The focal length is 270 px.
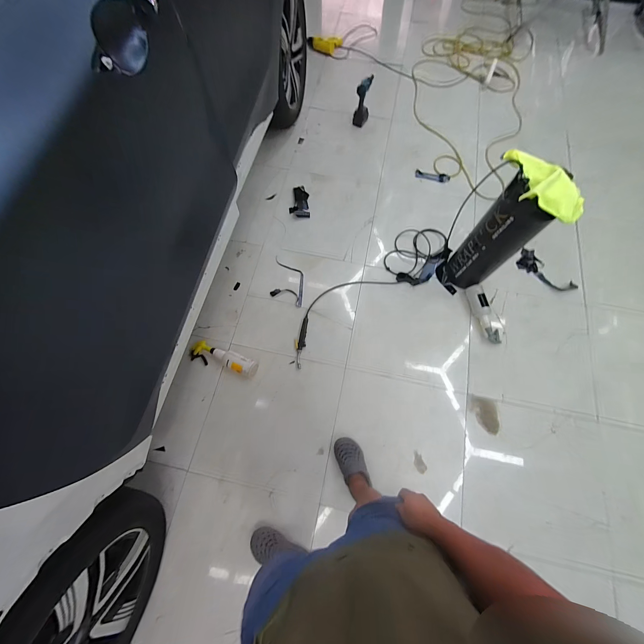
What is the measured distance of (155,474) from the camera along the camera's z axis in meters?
1.23

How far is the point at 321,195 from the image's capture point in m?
1.72

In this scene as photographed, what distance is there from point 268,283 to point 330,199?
68.9 cm

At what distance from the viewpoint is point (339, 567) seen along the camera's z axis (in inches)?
13.13

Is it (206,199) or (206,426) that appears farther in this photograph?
(206,426)

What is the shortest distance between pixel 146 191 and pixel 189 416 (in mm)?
991

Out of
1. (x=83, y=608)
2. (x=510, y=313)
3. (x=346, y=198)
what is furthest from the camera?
(x=346, y=198)

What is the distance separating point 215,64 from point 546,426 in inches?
74.79

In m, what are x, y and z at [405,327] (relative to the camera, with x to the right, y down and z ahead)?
(0.450, 0.029, 1.471)

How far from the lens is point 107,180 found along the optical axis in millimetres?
638

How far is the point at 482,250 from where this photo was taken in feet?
3.96

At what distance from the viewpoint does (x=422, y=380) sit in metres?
1.35

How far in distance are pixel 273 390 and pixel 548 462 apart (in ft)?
4.27

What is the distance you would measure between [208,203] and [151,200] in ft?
0.70

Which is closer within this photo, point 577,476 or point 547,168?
point 547,168

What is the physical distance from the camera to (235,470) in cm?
125.0

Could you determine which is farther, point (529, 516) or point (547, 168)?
point (529, 516)

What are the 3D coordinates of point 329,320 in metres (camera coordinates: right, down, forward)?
(0.038, -0.006, 1.441)

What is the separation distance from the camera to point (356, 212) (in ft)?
5.51

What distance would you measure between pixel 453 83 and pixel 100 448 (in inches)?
117.09

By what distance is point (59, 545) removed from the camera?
24.68 inches

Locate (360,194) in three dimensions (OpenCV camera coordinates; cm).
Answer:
(24.2, -80.2, 171.8)

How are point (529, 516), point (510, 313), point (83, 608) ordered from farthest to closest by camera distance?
point (510, 313) > point (529, 516) > point (83, 608)
